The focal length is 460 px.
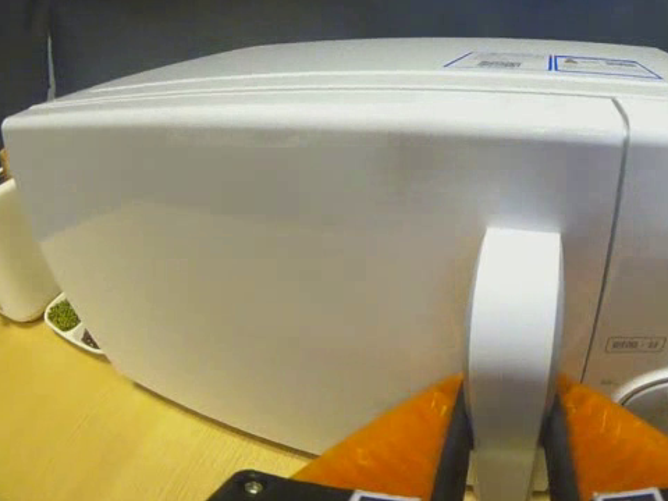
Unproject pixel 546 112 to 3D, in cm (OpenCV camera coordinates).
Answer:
(4.7, -3.6, 9.1)

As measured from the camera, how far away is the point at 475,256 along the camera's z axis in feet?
0.377

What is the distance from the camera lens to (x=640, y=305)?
0.342 ft

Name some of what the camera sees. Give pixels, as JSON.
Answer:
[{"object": "light wooden table", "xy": [27, 432]}]

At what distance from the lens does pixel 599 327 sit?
0.114 metres

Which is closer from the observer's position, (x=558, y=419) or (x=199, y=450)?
(x=558, y=419)

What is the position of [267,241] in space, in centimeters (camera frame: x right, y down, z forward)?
(-2.1, -0.3, 14.4)

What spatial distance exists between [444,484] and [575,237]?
0.076 m

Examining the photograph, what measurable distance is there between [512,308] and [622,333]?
0.159 ft

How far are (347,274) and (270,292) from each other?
3.5 cm

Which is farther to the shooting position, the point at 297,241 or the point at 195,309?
the point at 195,309

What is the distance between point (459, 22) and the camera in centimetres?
48.4

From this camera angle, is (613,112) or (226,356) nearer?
(613,112)

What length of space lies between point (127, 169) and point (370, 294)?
0.343 feet

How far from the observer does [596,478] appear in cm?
7.6

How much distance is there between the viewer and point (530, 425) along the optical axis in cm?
10.6

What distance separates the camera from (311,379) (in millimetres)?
183

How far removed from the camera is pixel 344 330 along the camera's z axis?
15.4cm
